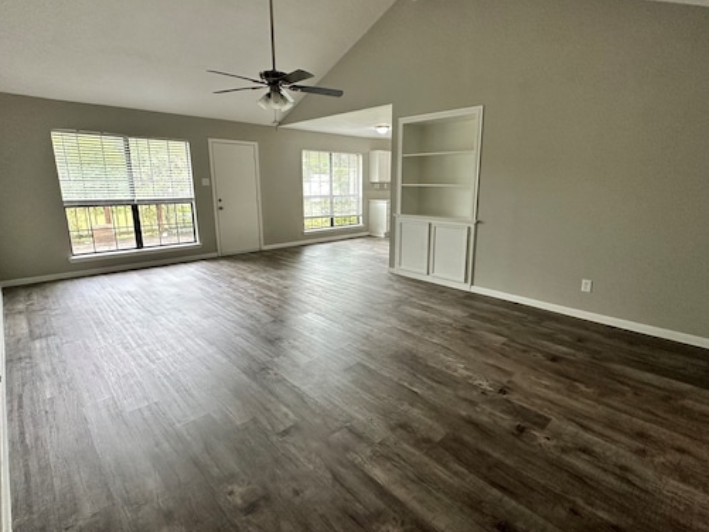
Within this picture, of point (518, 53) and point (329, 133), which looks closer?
point (518, 53)

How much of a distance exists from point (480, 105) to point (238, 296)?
3468 mm

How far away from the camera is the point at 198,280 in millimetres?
5080

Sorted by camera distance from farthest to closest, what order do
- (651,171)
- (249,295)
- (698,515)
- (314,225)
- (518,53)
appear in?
1. (314,225)
2. (249,295)
3. (518,53)
4. (651,171)
5. (698,515)

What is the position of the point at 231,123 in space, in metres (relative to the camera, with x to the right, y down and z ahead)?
(-2.14, -2.50, 6.50)

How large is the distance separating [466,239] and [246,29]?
3511mm

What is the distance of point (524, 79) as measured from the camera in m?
3.54

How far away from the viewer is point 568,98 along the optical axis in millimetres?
3295

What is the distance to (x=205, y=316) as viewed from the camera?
375 centimetres

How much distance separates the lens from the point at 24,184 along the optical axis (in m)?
4.85

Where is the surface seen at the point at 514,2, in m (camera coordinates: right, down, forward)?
(1.56, -2.57, 3.46)

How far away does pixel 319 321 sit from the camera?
11.6 ft

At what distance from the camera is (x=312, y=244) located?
7.86 m

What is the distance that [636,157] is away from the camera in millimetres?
3010

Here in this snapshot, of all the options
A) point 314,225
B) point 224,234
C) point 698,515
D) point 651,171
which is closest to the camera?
point 698,515

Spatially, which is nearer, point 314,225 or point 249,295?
point 249,295

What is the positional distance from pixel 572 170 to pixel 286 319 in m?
3.08

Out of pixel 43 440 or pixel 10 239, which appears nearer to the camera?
pixel 43 440

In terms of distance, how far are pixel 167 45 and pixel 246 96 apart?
1455 millimetres

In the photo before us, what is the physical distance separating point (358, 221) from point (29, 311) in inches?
248

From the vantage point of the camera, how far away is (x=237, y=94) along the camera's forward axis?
5448mm

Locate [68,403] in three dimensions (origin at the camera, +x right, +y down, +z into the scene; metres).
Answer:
(-1.75, 0.84, 2.36)

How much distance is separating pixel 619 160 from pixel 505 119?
115 cm
